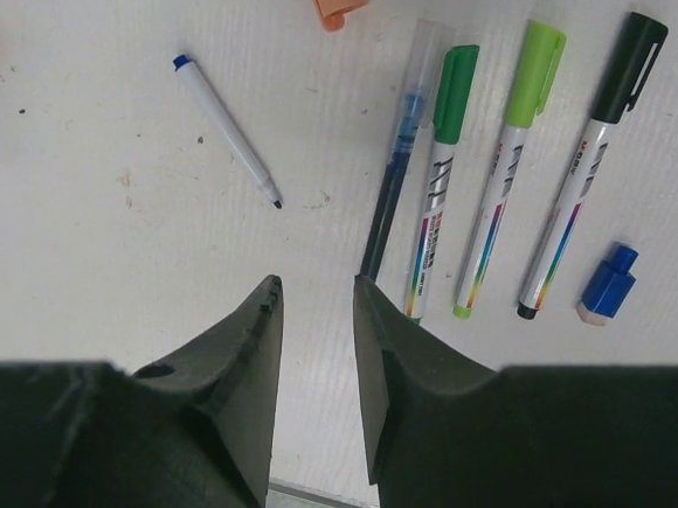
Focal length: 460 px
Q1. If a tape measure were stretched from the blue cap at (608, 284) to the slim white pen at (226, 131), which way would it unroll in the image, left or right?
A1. left

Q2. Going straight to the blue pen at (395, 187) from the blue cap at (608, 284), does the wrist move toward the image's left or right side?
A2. left

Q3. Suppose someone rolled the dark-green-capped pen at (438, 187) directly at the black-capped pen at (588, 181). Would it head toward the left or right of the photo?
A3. right

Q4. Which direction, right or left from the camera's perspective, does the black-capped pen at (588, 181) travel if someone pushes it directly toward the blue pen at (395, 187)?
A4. left

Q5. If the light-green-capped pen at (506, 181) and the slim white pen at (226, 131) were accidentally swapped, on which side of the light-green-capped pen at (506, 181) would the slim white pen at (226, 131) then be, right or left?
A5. right

